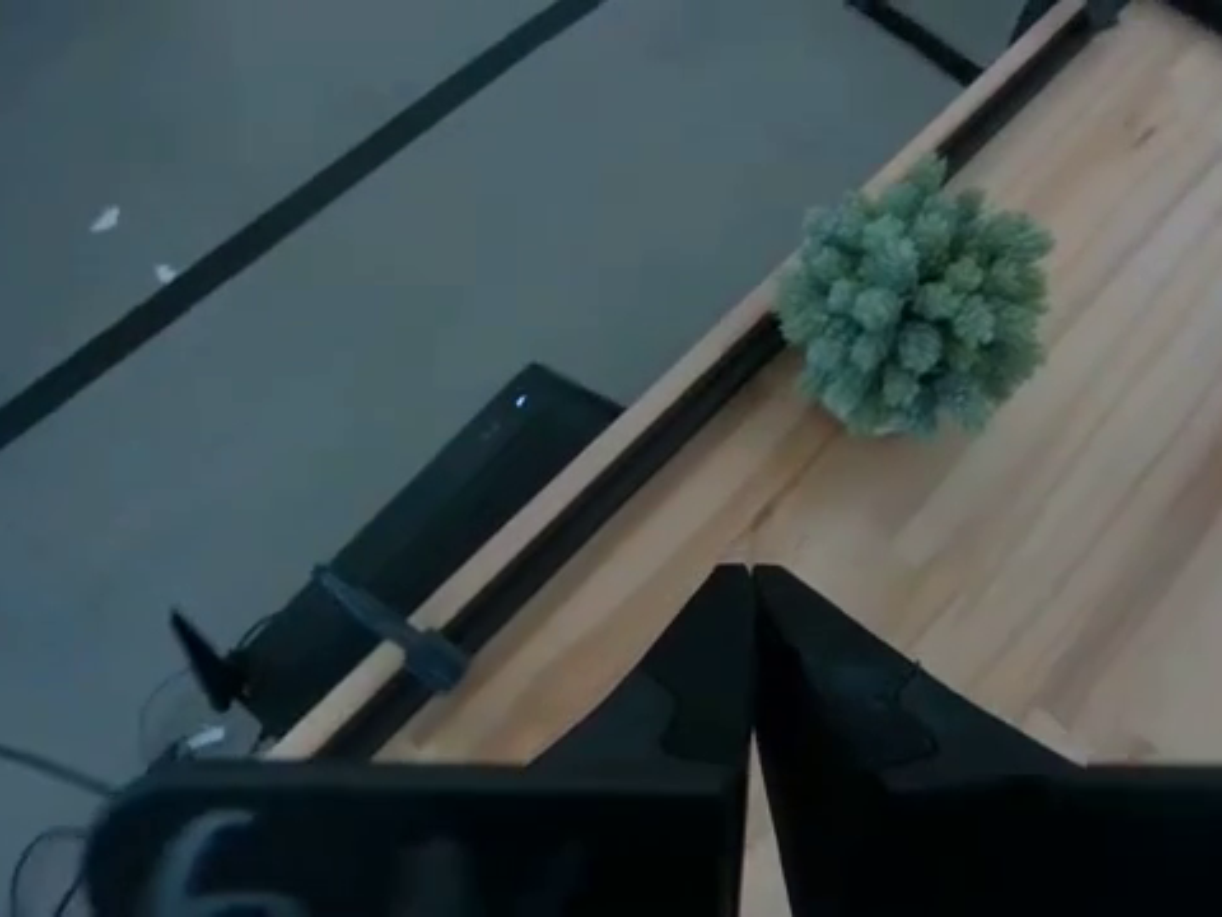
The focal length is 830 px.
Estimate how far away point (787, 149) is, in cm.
166.6
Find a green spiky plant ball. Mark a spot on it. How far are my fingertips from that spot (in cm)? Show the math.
Where the fingertips would meet: pixel (761, 610), depth ≈ 11.0 cm
Green spiky plant ball: pixel (915, 306), depth ≈ 41.7 cm
Forward = object depth - fingertip depth = 41.7 - 11.0 = 30.7 cm
Right of the fingertips ≈ 10.6 cm
Down from the fingertips ≈ -10.0 cm
Straight-line distance = √(forward² + right² + down²) = √(30.7² + 10.6² + (-10.0)²) = 34.0 cm
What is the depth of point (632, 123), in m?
1.67
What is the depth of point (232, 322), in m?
1.48
